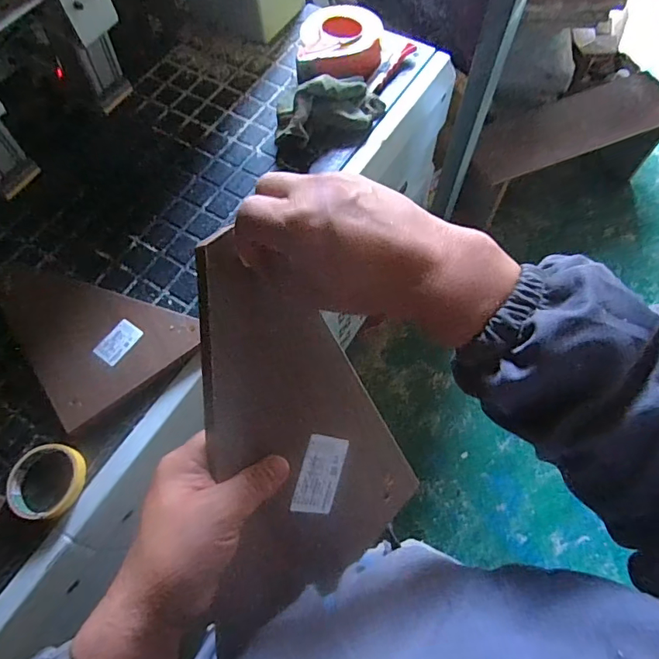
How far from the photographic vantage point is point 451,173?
3.506 ft

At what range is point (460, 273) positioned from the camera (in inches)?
10.38

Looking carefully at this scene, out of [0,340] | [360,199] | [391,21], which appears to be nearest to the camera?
[360,199]

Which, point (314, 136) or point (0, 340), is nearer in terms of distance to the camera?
point (0, 340)

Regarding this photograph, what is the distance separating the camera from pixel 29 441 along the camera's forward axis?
0.644 m

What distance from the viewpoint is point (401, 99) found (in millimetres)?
871

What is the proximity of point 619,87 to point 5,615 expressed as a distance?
7.026ft

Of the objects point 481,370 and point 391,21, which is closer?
point 481,370

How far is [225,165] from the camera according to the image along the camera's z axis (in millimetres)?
820

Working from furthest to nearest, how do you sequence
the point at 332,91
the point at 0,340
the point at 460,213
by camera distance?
the point at 460,213 > the point at 332,91 > the point at 0,340

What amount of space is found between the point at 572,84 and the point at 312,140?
4.297 ft

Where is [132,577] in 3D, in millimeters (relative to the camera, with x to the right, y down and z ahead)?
(-120, 150, 291)

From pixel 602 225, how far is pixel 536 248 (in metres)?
0.348

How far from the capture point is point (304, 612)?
1.093 ft

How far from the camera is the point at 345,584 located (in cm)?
34.5

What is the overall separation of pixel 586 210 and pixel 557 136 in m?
0.290

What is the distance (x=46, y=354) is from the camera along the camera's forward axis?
0.661 metres

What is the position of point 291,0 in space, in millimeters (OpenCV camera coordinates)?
(-76, -653, 927)

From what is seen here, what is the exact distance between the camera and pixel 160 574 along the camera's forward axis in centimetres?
29.0

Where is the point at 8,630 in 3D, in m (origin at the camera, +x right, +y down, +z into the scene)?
(-0.373, 0.349, 0.559)

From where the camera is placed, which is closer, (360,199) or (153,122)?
(360,199)

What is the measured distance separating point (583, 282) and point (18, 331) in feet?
2.370

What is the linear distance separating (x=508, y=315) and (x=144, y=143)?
2.645 ft
